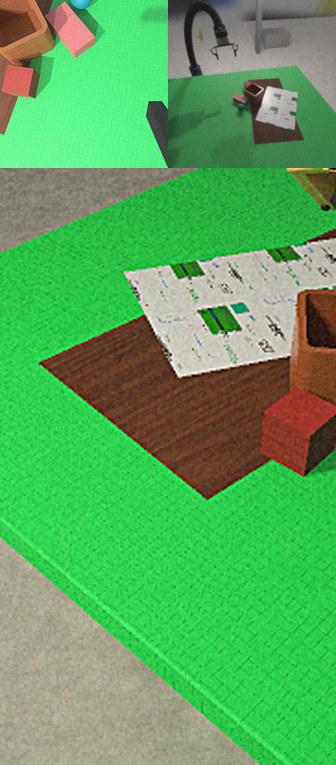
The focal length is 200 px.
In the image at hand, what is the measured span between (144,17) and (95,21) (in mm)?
95

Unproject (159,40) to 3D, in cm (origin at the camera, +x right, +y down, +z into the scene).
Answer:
(14.3, -8.1, 38.1)

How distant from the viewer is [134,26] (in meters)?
0.388

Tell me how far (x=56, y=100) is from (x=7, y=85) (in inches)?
3.45

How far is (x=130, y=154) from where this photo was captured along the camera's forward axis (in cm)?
34.1

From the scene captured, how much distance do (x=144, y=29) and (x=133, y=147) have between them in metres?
0.219

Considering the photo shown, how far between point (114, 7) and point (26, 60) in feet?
0.658

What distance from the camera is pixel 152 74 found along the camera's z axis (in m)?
0.368

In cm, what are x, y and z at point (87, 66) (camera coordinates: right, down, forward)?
(0.7, -3.3, 37.4)

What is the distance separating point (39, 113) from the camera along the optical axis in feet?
1.176

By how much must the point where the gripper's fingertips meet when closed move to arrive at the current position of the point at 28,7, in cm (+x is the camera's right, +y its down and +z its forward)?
(-9.7, -16.2, 25.4)

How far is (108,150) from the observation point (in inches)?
13.52

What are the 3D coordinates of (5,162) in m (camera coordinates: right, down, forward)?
(-0.134, 0.134, 0.343)

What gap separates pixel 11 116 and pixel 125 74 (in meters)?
0.219

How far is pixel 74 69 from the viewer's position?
14.69 inches

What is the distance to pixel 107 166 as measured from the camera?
1.110 ft

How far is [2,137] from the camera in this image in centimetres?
35.2

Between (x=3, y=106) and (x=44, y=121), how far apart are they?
0.080m

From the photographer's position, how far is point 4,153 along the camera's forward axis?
1.136 ft
